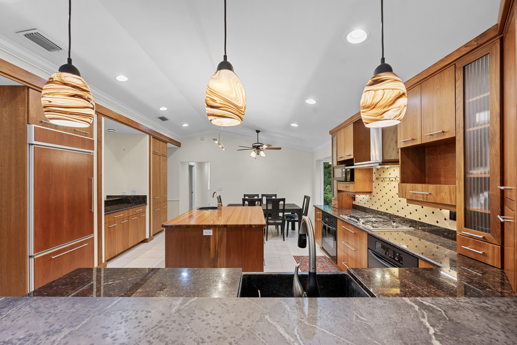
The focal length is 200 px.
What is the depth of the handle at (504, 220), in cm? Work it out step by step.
Endpoints: (498, 218), (513, 220)
Actual span ≈ 9.3 cm
Apparent span = √((513 - 498)² + (220 - 218)²) = 15 px
Distance = focal length · actual span / apparent span = 200 · 9.3 / 15 = 124.0 cm
